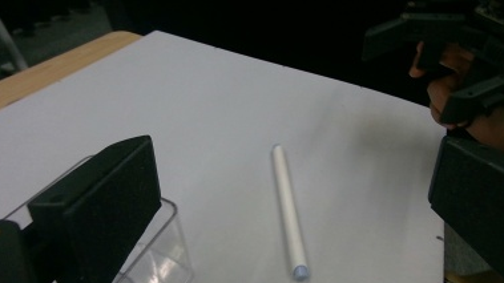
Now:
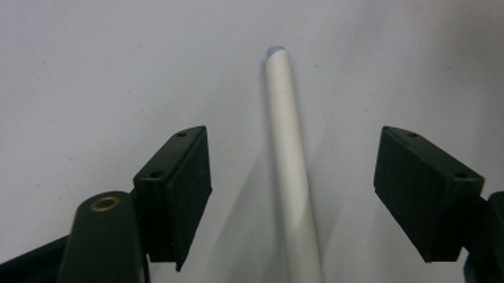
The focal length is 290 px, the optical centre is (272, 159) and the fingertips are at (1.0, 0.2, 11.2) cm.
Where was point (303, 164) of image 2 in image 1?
[292, 195]
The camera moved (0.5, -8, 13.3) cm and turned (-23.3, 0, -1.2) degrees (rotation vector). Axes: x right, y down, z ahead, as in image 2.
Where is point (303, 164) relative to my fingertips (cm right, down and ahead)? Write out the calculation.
Same point in image 1: (292, 195)
Lens distortion: small
Corrected for the turn = (292, 195) rotated by (23.3, 0, 1.2) degrees = (293, 75)
Disparity in y = 75 - 164 = -89 px
Pixels from centre = 75 - 159 = -84 px
Depth = (focal length * move down - pixels from centre * move ahead) / disparity = (290 * (-8) - (-84) * 13.3) / (-89) = (-2320 - (-1117.2)) / (-89) = -1202.8 / (-89) = 13.5 cm
Right of the camera = (x - centre x) * depth / focal length = (303 - 272) * 13.5 / 290 = 1.4 cm
Down from the camera = (y - centre y) * depth / focal length = (164 - 159) * 13.5 / 290 = 0.2 cm
Offset = (right, down, depth) - fingertips = (1.4, 0.2, 13.5) - (1.0, 0.2, 11.2) = (0.4, 0.0, 2.3) cm
If I closed now, would that point be between the fingertips? no
